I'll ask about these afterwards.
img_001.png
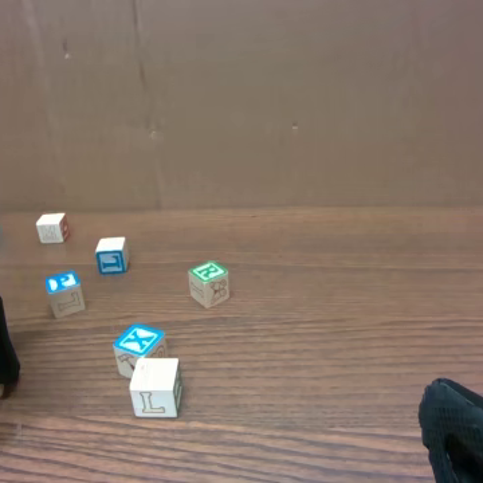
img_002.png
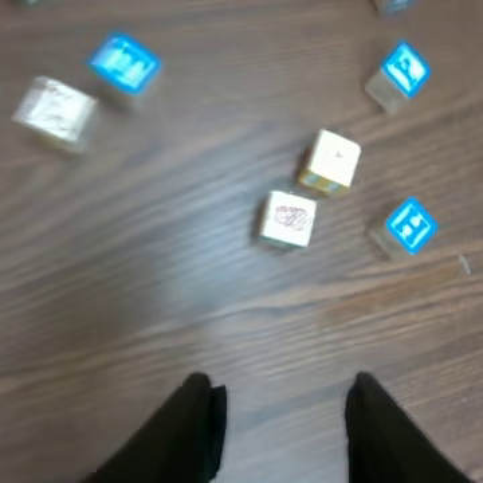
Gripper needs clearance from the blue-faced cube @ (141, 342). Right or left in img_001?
right
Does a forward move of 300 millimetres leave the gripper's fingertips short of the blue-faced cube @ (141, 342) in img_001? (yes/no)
no
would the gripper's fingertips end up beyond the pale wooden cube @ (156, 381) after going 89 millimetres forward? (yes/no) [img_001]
no
